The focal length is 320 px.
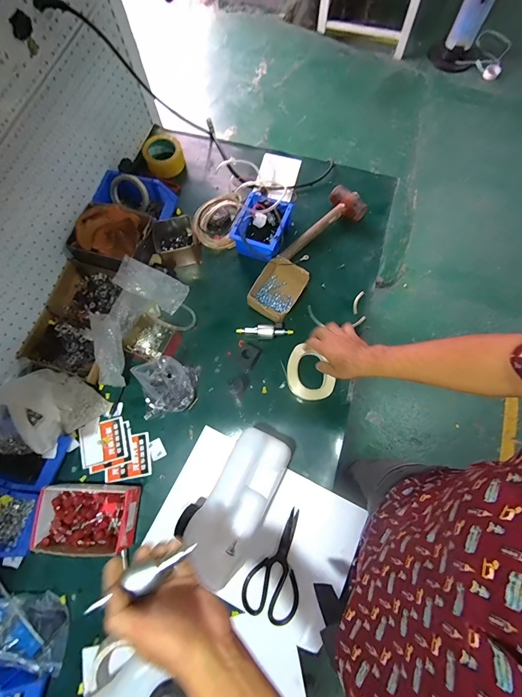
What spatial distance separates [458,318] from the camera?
157.6 centimetres

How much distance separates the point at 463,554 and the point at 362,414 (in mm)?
1221

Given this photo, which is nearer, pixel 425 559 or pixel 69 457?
pixel 425 559

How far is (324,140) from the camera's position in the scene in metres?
1.776

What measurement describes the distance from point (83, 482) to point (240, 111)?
6.211ft

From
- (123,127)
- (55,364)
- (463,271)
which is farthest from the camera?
(463,271)

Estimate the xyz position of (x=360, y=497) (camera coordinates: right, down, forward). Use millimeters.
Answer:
(242, 363, 783)

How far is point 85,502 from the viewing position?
2.165 feet

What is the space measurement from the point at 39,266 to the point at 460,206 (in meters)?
1.988

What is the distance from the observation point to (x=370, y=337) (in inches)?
59.59

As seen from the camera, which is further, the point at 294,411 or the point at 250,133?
the point at 250,133

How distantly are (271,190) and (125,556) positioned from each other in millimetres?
927

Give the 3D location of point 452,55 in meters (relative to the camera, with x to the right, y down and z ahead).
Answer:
(1.193, -1.818, 2.018)

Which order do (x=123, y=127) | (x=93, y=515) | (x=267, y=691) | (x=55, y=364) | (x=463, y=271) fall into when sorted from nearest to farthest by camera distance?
1. (x=267, y=691)
2. (x=93, y=515)
3. (x=55, y=364)
4. (x=123, y=127)
5. (x=463, y=271)

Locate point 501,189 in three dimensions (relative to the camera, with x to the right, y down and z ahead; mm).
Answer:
(1323, -869, 1776)

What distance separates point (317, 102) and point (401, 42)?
31.57 inches

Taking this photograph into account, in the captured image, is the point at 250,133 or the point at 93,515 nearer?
the point at 93,515

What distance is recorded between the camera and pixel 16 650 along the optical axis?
586 mm

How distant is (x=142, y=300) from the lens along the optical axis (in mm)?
788

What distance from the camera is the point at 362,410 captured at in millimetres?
1425

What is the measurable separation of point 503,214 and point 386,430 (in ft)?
4.485

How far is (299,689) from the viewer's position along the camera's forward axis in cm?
55.9

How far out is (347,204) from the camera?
33.14 inches
